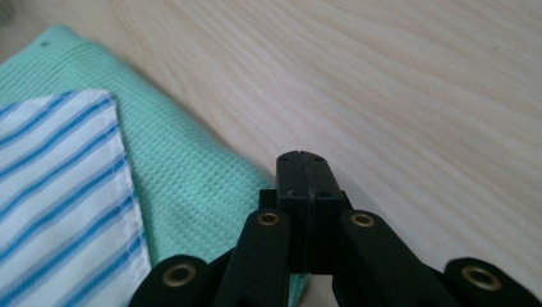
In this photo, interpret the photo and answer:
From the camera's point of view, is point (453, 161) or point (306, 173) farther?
point (453, 161)

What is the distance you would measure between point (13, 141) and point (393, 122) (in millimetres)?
185

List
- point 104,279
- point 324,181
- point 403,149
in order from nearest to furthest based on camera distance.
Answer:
point 324,181
point 104,279
point 403,149

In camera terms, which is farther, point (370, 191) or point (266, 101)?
point (266, 101)

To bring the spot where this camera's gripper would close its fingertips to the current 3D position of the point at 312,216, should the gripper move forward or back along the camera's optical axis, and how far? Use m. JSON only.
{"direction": "back", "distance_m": 0.039}

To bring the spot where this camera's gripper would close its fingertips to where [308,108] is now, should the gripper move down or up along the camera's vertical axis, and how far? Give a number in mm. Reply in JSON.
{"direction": "up", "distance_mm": 29}

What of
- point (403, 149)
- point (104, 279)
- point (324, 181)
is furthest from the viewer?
point (403, 149)

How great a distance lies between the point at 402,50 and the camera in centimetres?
14.5

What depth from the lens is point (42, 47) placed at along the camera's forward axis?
0.15m

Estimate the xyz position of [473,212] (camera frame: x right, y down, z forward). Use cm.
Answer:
(8.3, 2.4, 11.2)

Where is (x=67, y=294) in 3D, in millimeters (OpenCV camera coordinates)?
(-82, 57, 111)

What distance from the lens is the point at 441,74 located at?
138 mm

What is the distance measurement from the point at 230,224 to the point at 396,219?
0.224 ft

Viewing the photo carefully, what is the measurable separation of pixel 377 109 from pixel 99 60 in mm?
144

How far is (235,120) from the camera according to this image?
136 mm

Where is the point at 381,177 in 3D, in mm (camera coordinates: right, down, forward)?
(48, 10, 121)

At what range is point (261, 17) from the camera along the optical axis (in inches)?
6.31

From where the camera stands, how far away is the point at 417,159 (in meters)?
0.12

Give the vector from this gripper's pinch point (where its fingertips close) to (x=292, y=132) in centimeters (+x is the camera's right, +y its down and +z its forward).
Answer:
(0.1, -1.6, 1.9)

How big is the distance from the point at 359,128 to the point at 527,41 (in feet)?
0.33

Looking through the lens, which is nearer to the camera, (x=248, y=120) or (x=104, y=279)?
(x=104, y=279)

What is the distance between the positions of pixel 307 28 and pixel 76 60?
0.12 meters

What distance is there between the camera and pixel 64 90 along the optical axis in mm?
132

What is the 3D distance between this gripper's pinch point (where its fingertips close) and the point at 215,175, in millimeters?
32

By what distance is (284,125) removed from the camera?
0.13 meters

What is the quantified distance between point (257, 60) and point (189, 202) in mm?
88

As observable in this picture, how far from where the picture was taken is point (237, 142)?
13.2 centimetres
